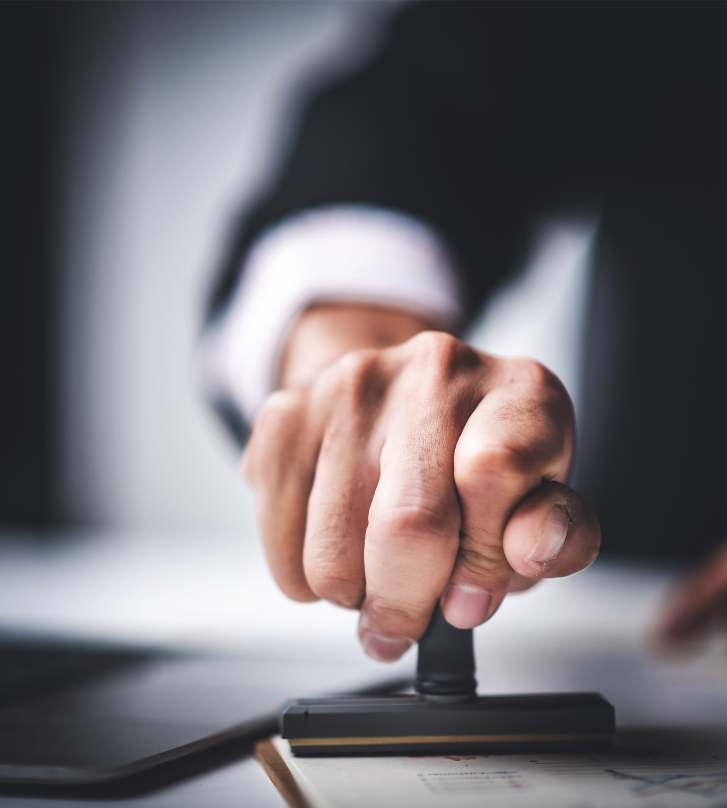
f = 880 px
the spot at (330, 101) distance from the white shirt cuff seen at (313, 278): 91 mm
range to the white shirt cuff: 268 mm
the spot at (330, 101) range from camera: 323 mm
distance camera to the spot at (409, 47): 337 mm
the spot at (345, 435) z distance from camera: 117 mm
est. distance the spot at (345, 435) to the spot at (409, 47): 262 mm
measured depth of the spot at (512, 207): 329 mm
